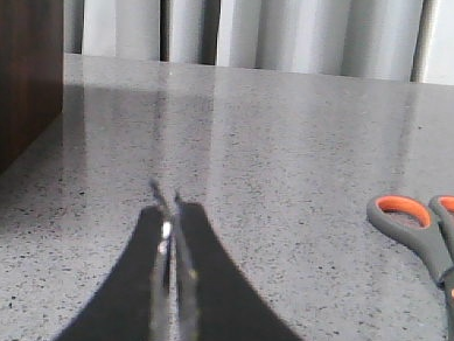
- Which side of the fingers is the scissors on, and how far over (millimetres)? Roughly is fine.
- right: 163 mm
- What's the distance to the scissors from the camera position (millimetres)? Roughly is fine.
- around 334 mm
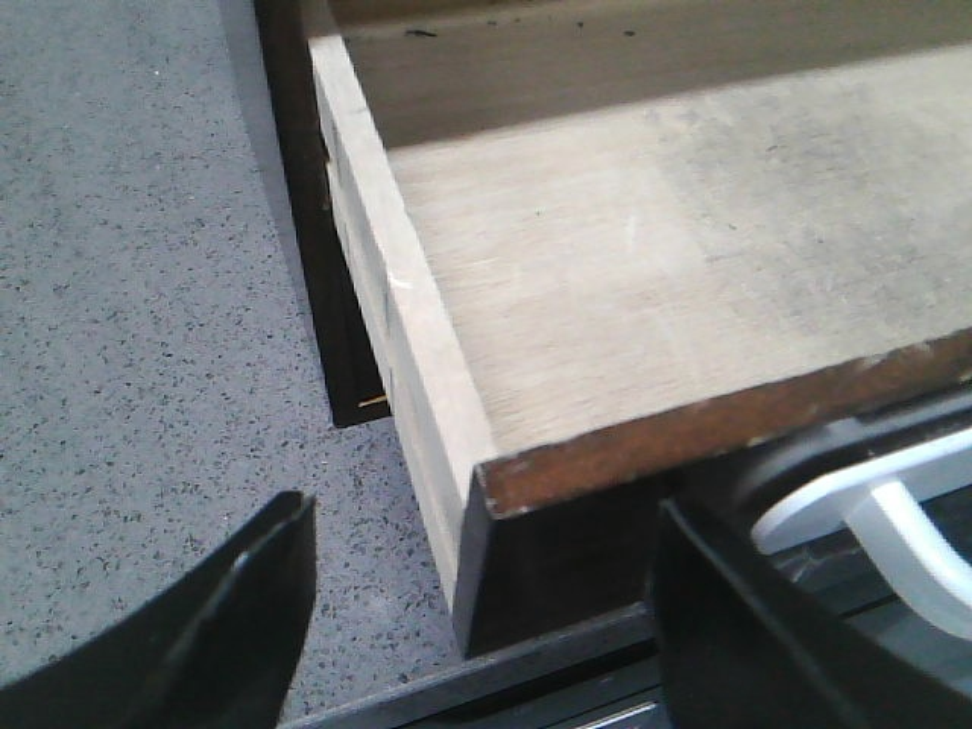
- Which side of the fingers is the drawer seen at 638,290 on, and how far over (millimetres)? Roughly is fine.
- right: 49 mm
- What's the distance to the drawer seen at 638,290 from the camera position (millimetres)? Roughly is fine.
- around 233 mm
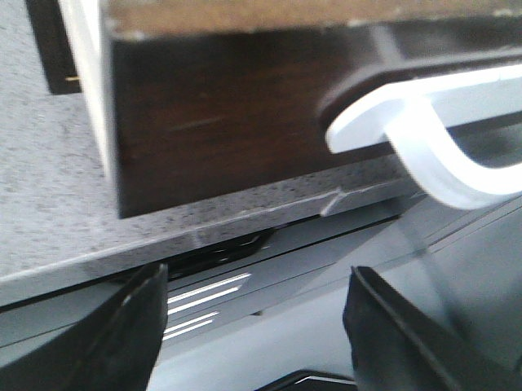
- Which side of the fingers is the drawer seen at 237,114 on, and how far over (millimetres)? Roughly is fine.
- left: 5 mm
- What's the distance to the drawer seen at 237,114 from the camera position (millimetres)? Roughly is fine.
- around 87 mm
